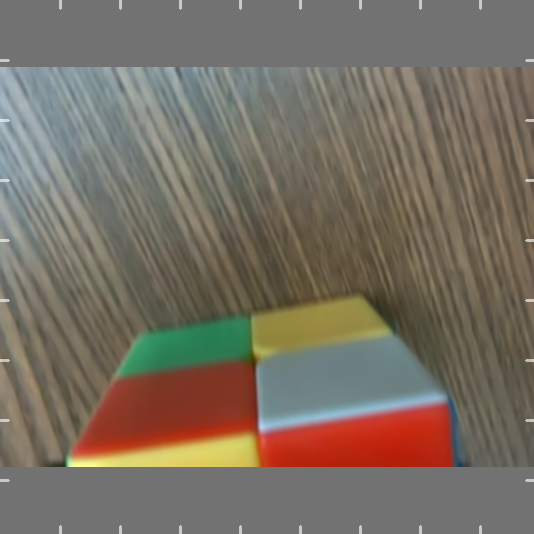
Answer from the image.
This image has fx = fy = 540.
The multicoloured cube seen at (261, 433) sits 66 mm from the camera.
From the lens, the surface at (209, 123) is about 108 mm away.
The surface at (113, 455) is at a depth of 66 mm.
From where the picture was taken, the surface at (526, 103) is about 110 mm away.
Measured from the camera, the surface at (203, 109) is 107 mm away.
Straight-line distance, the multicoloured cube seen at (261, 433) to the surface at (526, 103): 87 mm.
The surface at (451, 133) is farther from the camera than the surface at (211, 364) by 21 mm.
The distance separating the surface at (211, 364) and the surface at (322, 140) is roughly 51 mm.
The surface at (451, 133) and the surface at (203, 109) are 50 mm apart.
